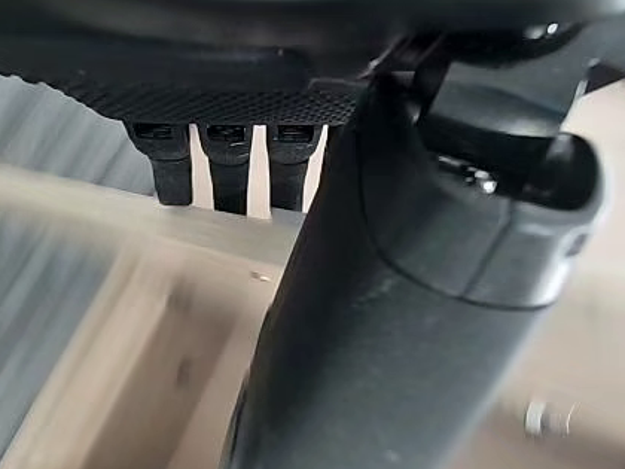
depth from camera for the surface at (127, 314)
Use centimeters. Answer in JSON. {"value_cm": 61.2}
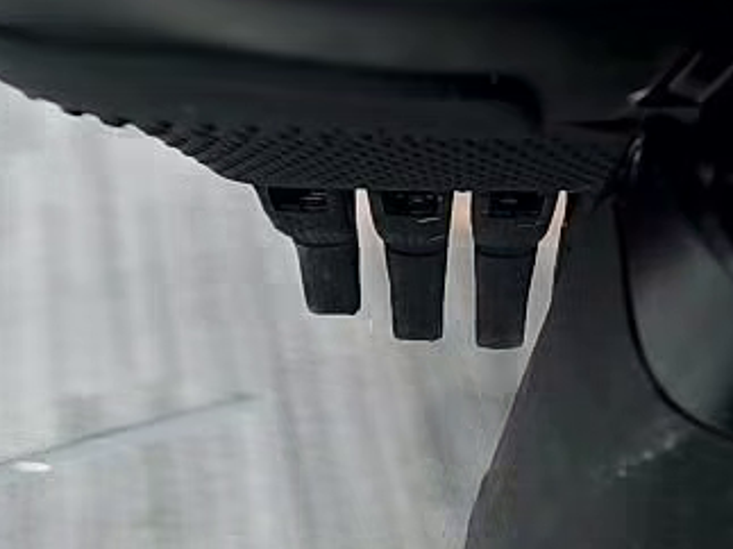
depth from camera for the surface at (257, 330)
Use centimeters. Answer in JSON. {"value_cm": 61.0}
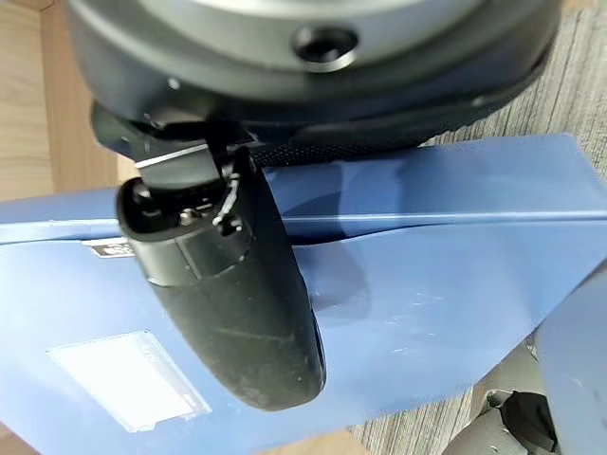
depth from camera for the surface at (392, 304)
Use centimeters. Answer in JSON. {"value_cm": 11.8}
